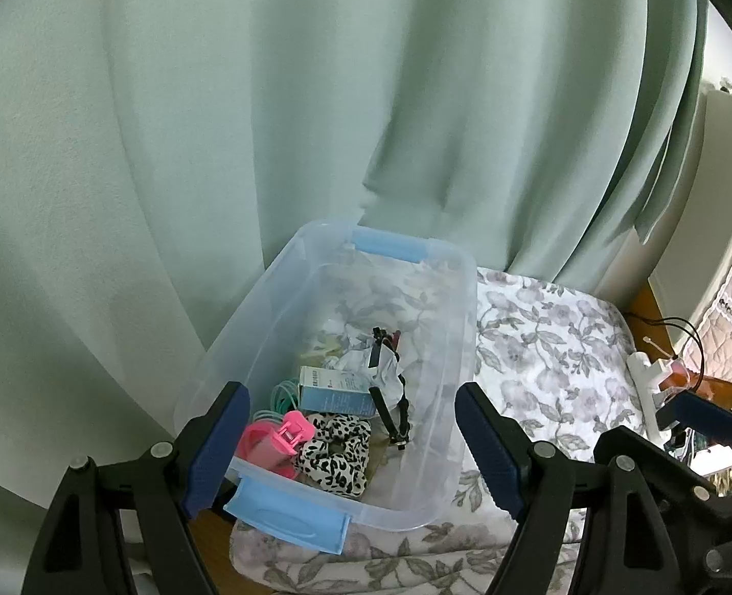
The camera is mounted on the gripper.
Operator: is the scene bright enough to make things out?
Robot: yes, it's well lit
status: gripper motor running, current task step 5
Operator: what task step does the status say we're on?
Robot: the status says we're on step 5.
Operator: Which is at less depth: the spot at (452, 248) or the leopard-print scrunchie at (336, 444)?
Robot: the leopard-print scrunchie at (336, 444)
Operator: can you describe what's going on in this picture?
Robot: a clear plastic bin with a few small items in it sits on a patterned cloth in front of some curtains. black gripper fingers reach in from the bottom of the view, and there are some cables and a power strip off to the right.
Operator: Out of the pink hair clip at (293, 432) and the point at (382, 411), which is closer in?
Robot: the pink hair clip
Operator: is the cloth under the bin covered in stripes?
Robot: no, it has a floral pattern
